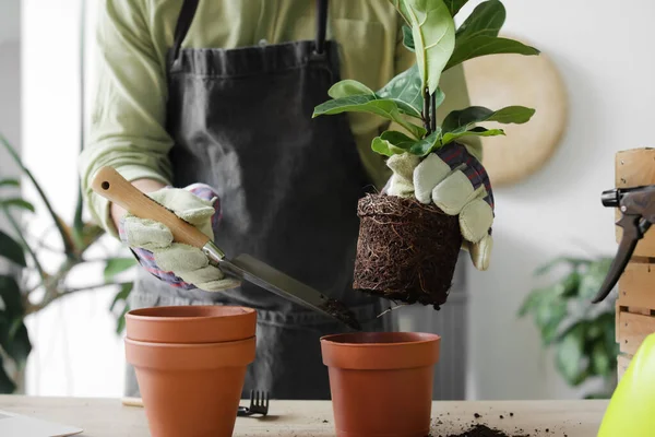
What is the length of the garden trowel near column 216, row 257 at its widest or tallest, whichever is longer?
I'd put the garden trowel near column 216, row 257 at 33.4 centimetres.
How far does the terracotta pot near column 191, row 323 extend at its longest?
12.7 centimetres or so.
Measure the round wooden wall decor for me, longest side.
close to 34.4 centimetres
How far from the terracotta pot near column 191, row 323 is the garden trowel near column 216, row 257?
It's about 15.6 centimetres.
